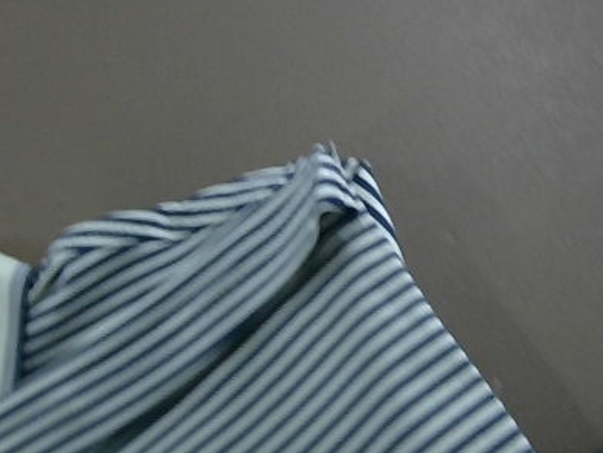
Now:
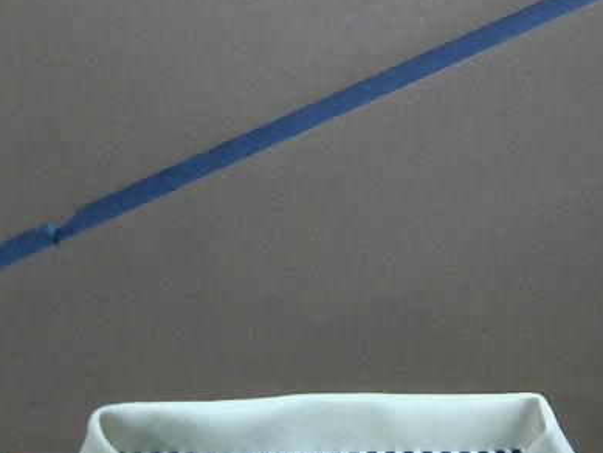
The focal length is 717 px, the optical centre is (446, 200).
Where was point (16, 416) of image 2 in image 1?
out of view
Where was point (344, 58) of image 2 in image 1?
out of view
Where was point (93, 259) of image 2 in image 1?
out of view
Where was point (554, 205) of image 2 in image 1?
out of view
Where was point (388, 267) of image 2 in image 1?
out of view
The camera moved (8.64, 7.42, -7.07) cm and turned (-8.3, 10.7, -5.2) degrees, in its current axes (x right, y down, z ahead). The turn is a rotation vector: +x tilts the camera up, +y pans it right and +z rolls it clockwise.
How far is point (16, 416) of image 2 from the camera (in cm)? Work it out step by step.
Same point in image 1: out of view, so can't triangulate
Depth ≈ 27.5 cm
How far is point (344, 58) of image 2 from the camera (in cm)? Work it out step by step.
Same point in image 1: out of view, so can't triangulate
Depth ≈ 30.9 cm
